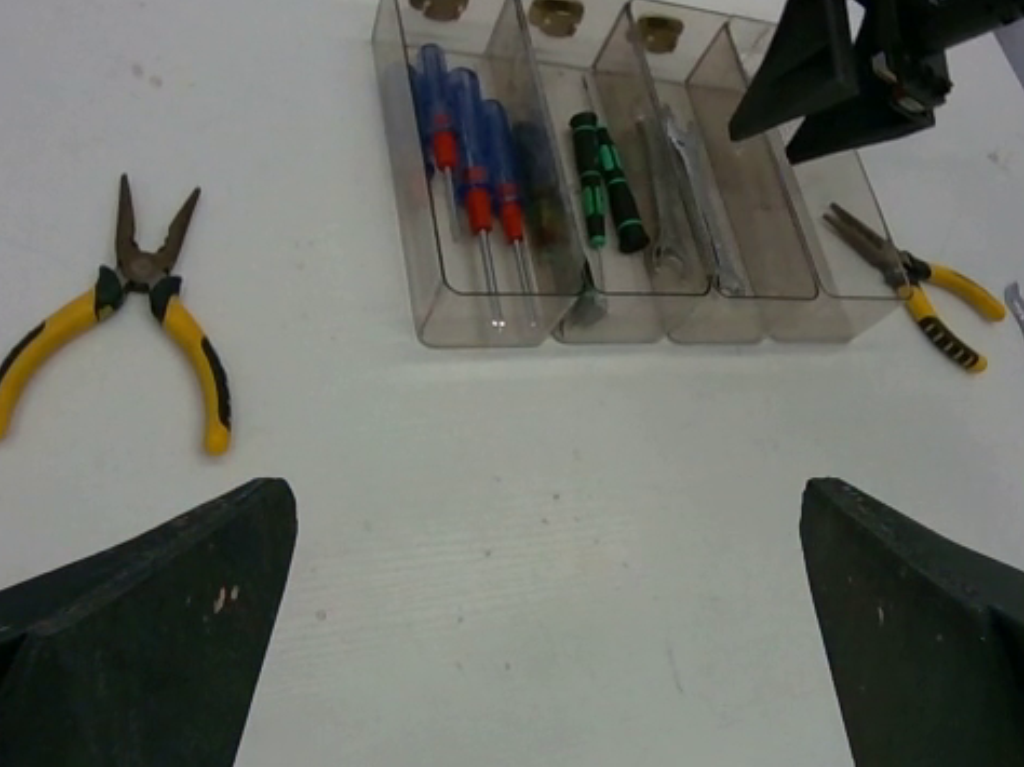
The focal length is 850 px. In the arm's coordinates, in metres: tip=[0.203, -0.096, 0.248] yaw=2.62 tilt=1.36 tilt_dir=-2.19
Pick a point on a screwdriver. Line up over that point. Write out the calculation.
Screwdriver: pixel (465, 87)
Going straight down, the gripper lands at: (347, 683)
Offset right in the picture ≈ 0.030 m
Offset up in the picture ≈ 0.348 m
Picture right, in the arm's axes = (cos(yaw), sin(yaw)) = (cos(2.62), sin(2.62)) = (-0.867, 0.498)
Picture up, in the arm's axes = (-sin(yaw), cos(yaw)) = (-0.498, -0.867)
Move = offset right × picture right + offset up × picture up = 0.030 × (-0.867, 0.498) + 0.348 × (-0.498, -0.867) = (-0.199, -0.287) m
Target = tip + move = (0.203, -0.096) + (-0.199, -0.287) = (0.004, -0.383) m
Distance to move = √((-0.199)² + (-0.287)²) = 0.349 m
Lined up before moving (within 0.02 m)? 0.349 ≥ 0.02, so no
